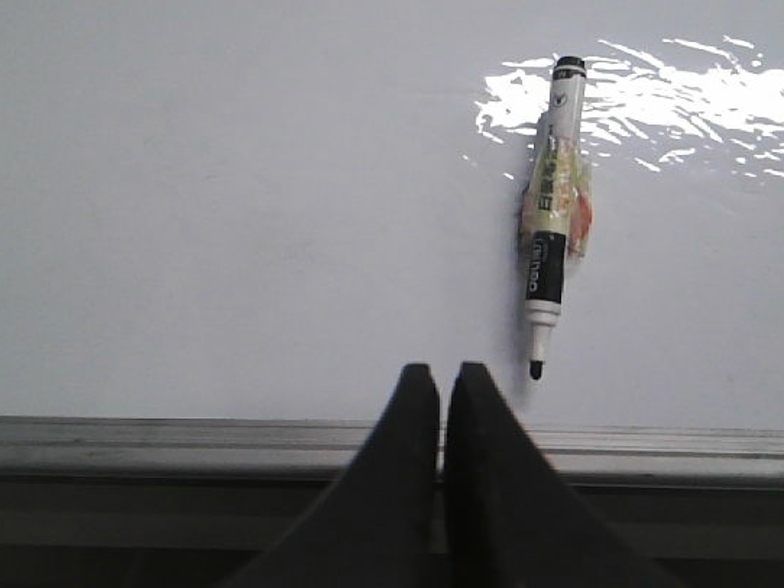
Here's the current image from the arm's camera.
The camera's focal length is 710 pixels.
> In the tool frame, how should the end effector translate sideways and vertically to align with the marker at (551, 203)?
4.5 cm to the right, 2.4 cm down
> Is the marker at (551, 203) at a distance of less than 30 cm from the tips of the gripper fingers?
Yes
